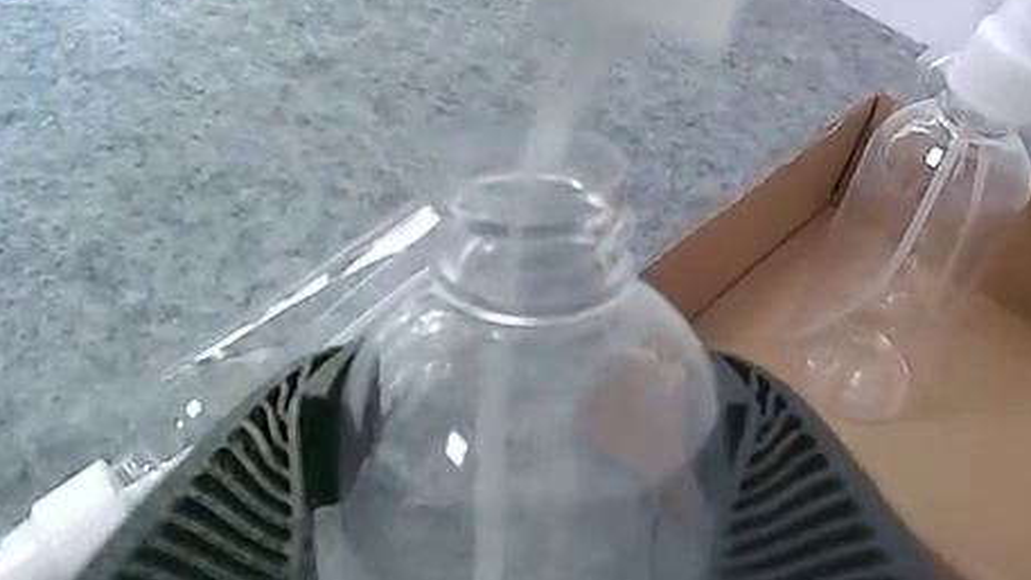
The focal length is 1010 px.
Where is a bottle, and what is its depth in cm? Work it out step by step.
Location: (529, 445)
Edge pixels: (346, 423), (714, 423)
Span in the image = 714 − 346 = 368 px
True span ≈ 4.2 cm
Distance from the camera = focal length × true span ÷ span in the image = 1010 × 4.2 ÷ 368 = 11.5 cm
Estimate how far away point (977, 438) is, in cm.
30.4
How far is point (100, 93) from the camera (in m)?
0.341
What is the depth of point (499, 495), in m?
0.110
